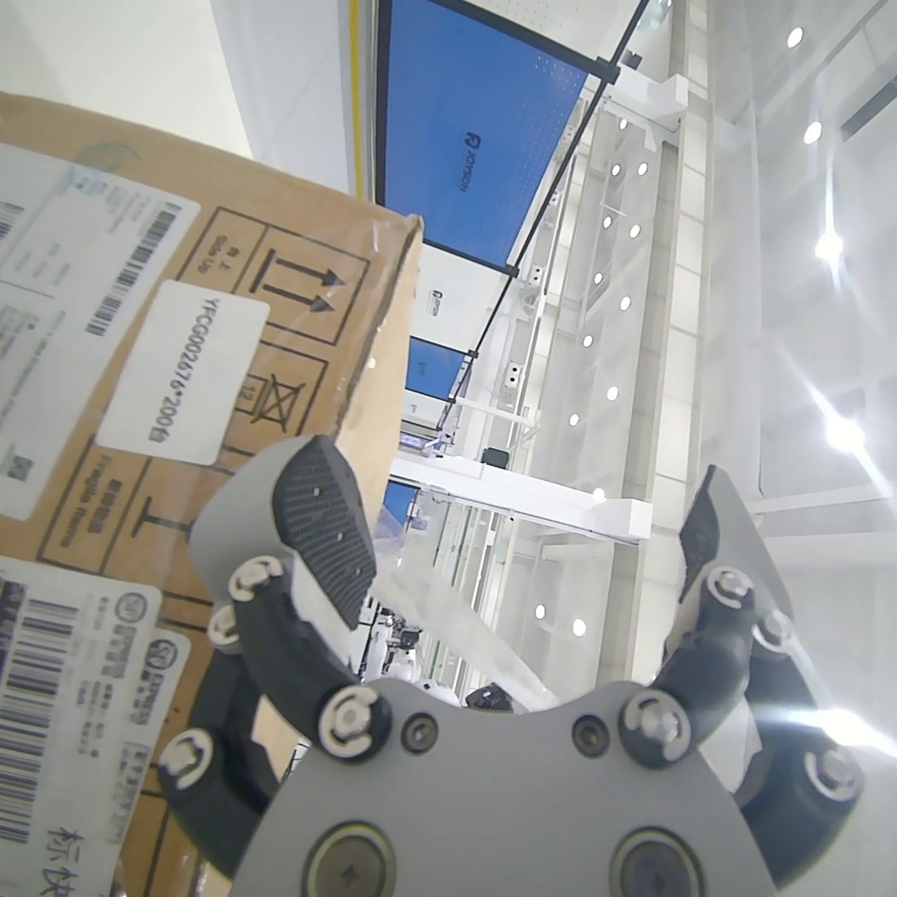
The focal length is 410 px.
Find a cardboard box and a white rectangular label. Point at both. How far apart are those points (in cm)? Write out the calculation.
Cardboard box: at (332, 262), depth ≈ 12.1 cm
White rectangular label: at (181, 381), depth ≈ 10.1 cm
Gap across the image ≈ 5.0 cm
Depth gap = 12.1 − 10.1 = 2.0 cm
Distance = √(gap across the image² + depth gap²) = √(5.0² + 2.0²) = 5.4 cm
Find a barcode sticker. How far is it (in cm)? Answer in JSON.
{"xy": [75, 662], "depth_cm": 8.0}
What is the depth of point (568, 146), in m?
2.12
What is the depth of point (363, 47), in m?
1.76
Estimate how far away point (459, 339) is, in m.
3.97
